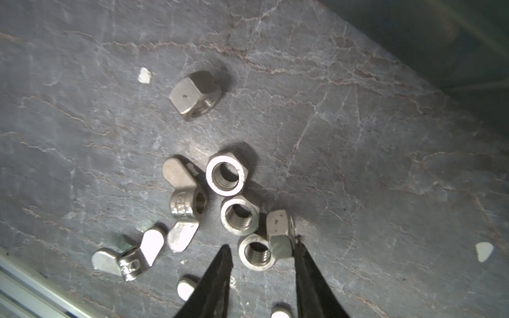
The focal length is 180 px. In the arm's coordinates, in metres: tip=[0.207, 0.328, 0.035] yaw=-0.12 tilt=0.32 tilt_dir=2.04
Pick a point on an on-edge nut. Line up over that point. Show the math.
On-edge nut: at (277, 228)
Spot straight below the gripper: (264, 234)
Offset right in the image ≈ 0.009 m
Offset up in the image ≈ 0.012 m
Image right, in the arm's axes = (cos(yaw), sin(yaw)) = (cos(-0.12), sin(-0.12)) = (0.993, -0.120)
Image up, in the arm's axes = (-sin(yaw), cos(yaw)) = (0.120, 0.993)
Move = offset right · image right + offset up · image up = 0.009 · (0.993, -0.120) + 0.012 · (0.120, 0.993) = (0.010, 0.011) m
Goal = tip + move = (0.207, 0.328) + (0.010, 0.011) = (0.217, 0.339) m
Distance to move = √(0.010² + 0.011²) = 0.015 m
Lined up to begin with (within 0.02 m)? 0.015 < 0.02, so yes
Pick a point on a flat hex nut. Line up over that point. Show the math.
Flat hex nut: at (256, 258)
Spot straight below the gripper: (264, 234)
Offset right in the image ≈ -0.006 m
Offset up in the image ≈ -0.018 m
Image right, in the arm's axes = (cos(yaw), sin(yaw)) = (cos(-0.12), sin(-0.12)) = (0.993, -0.120)
Image up, in the arm's axes = (-sin(yaw), cos(yaw)) = (0.120, 0.993)
Move = offset right · image right + offset up · image up = -0.006 · (0.993, -0.120) + (-0.018) · (0.120, 0.993) = (-0.008, -0.017) m
Goal = tip + move = (0.207, 0.328) + (-0.008, -0.017) = (0.199, 0.311) m
Distance to move = √((-0.008)² + (-0.017)²) = 0.019 m
Lined up to begin with (within 0.02 m)? 0.019 < 0.02, so yes
